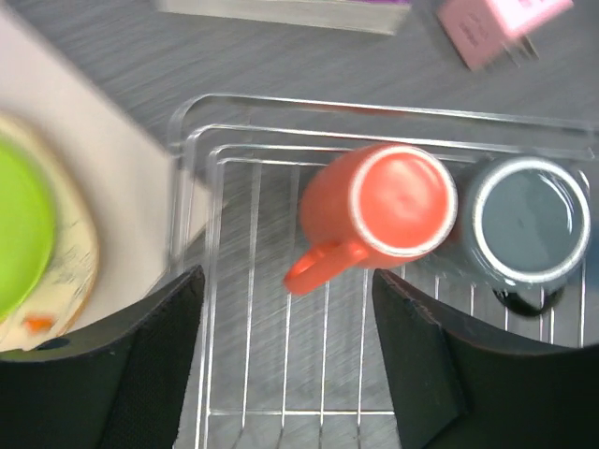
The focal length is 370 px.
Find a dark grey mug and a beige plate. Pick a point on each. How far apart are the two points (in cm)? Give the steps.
Dark grey mug: pixel (520, 234), depth ≈ 21.0 cm
Beige plate: pixel (49, 312), depth ≈ 27.4 cm
Offset across the image ≈ 32.2 cm
Depth offset = 27.4 − 21.0 = 6.4 cm
Straight-line distance = √(offset across the image² + depth offset²) = √(32.2² + 6.4²) = 32.8 cm
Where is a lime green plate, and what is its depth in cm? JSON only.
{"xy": [28, 220], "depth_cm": 26.6}
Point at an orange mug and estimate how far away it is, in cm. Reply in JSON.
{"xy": [377, 210], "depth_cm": 18.6}
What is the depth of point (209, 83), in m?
0.303
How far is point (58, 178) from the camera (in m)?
0.269
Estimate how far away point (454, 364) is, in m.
0.068
